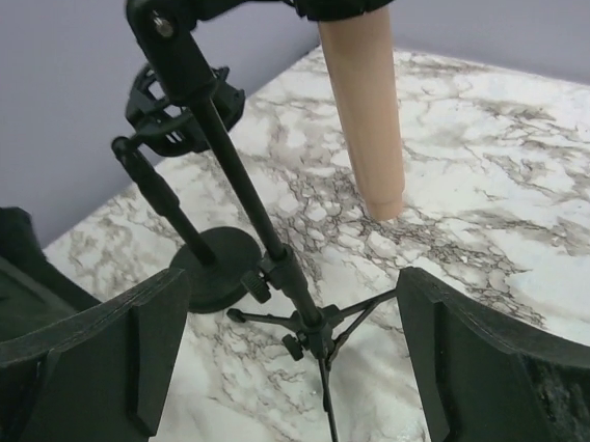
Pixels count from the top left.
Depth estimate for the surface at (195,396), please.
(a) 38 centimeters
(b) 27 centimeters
a
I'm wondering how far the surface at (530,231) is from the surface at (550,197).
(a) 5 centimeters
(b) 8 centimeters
a
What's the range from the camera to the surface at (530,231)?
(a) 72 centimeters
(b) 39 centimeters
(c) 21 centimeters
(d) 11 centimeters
b
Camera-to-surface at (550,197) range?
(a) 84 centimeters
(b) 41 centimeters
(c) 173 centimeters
b
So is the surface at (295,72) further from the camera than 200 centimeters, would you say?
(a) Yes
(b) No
b
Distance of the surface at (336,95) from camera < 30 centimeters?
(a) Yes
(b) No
a
